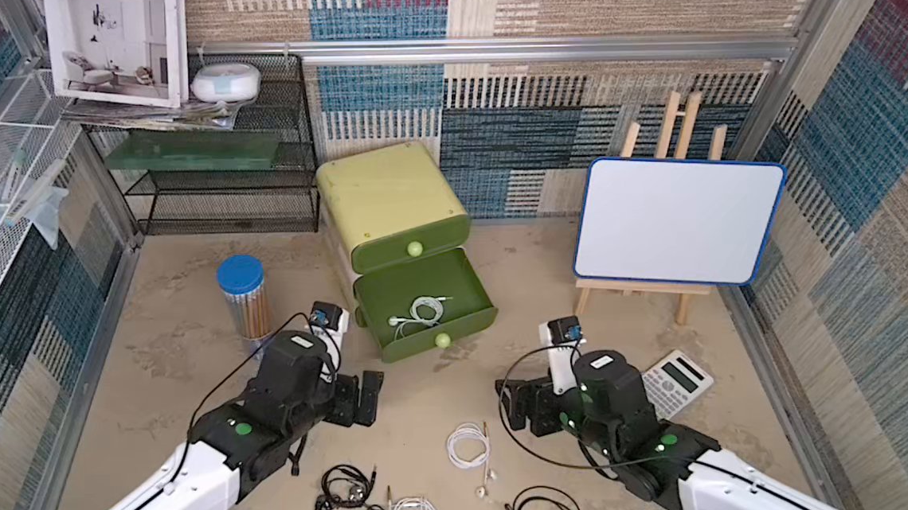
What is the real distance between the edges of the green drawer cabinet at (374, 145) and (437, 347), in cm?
35.7
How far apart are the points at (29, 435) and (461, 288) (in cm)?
71.7
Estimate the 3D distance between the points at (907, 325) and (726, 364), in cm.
27.5
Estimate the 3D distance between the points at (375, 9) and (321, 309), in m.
0.50
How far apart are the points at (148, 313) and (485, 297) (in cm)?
61.3
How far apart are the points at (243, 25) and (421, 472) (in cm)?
74.1
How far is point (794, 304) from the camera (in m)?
1.02
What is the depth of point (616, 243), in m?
0.99
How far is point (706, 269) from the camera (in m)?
1.02
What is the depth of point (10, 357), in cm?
88.7
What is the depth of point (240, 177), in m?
1.19
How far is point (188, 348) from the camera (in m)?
1.07
